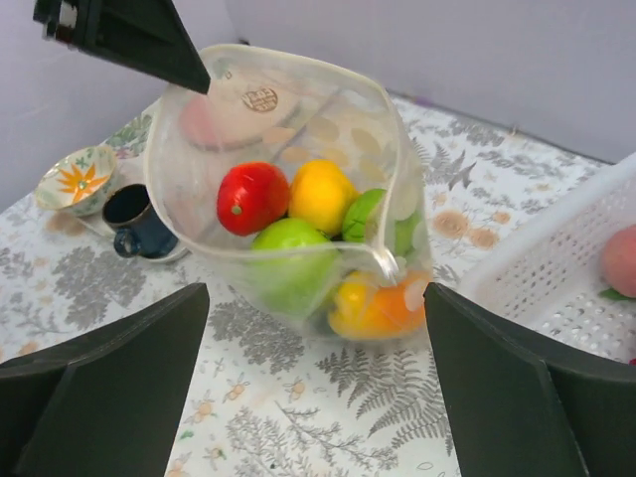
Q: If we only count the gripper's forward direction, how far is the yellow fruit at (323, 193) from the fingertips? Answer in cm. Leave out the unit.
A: 17.2
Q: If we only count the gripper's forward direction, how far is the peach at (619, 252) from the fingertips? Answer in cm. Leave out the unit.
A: 13.1
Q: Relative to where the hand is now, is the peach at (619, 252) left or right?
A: right
